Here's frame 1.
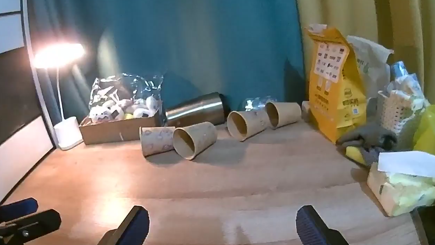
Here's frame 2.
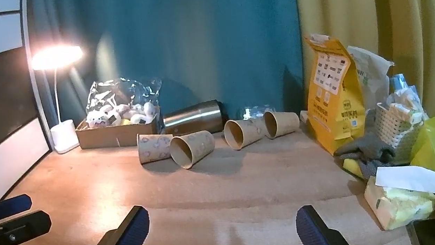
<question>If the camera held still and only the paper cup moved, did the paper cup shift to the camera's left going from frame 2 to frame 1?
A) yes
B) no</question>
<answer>A)</answer>
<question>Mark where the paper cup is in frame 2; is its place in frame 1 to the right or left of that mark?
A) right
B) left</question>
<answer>B)</answer>
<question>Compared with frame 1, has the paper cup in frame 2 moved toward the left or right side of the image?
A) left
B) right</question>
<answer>B)</answer>
